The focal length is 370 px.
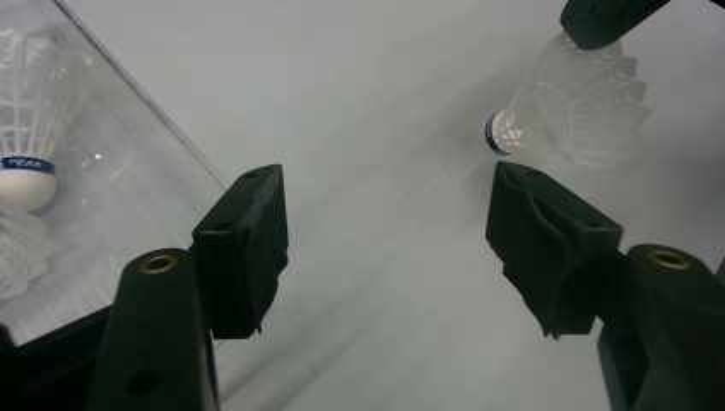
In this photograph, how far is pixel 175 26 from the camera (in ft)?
0.909

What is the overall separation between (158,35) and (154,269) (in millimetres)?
265

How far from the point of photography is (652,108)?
309mm

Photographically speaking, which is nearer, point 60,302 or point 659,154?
point 60,302

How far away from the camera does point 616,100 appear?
0.177 metres

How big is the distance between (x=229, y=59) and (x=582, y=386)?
29.9cm

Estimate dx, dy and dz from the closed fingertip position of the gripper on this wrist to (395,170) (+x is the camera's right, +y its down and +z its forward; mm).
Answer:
(16, -18, 131)

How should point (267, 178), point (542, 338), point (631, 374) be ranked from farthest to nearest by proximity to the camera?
point (542, 338)
point (267, 178)
point (631, 374)

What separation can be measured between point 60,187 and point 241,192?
175mm

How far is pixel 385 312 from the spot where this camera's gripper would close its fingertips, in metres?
0.104

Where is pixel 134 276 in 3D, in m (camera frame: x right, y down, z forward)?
(-0.043, 0.013, 0.070)

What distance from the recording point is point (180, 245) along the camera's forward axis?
0.194 metres

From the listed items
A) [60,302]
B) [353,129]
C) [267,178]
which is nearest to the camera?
[267,178]

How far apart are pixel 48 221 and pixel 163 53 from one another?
0.452 feet

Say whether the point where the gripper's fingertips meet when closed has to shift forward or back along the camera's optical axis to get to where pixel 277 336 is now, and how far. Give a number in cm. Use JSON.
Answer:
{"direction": "forward", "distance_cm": 7.2}

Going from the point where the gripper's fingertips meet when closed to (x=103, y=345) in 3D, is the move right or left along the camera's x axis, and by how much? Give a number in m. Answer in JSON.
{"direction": "left", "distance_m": 0.044}

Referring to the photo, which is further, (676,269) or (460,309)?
(460,309)

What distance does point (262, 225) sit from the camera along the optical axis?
8.5cm

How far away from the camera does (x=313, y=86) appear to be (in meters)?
0.266

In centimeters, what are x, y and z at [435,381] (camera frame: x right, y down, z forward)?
(3.5, 8.5, 17.9)

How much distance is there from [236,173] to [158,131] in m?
0.059

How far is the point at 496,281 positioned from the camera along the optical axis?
210 millimetres

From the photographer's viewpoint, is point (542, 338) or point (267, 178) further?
point (542, 338)

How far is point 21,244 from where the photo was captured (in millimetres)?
181

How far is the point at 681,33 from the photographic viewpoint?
0.378m

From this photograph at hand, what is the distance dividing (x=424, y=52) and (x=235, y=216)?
27.0 centimetres

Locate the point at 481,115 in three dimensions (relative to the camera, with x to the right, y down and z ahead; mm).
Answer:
(88, -67, 275)
